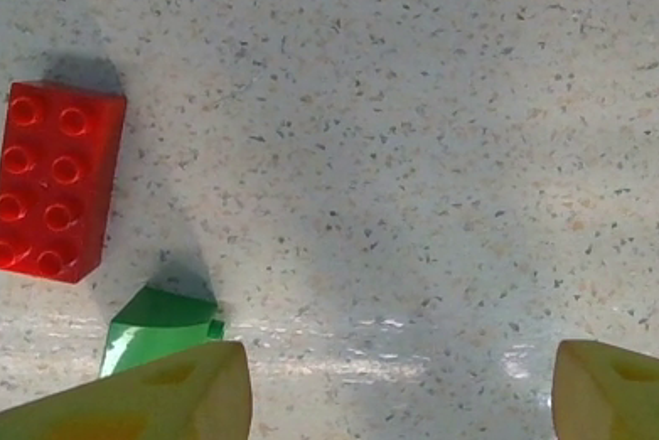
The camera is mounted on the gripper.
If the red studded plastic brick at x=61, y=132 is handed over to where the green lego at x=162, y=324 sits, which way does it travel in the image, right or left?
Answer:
right
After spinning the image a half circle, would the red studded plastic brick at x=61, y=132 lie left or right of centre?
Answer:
right
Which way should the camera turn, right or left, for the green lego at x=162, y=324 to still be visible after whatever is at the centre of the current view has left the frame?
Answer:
left
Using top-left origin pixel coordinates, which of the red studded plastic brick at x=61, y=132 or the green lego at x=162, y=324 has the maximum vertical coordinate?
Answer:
the green lego
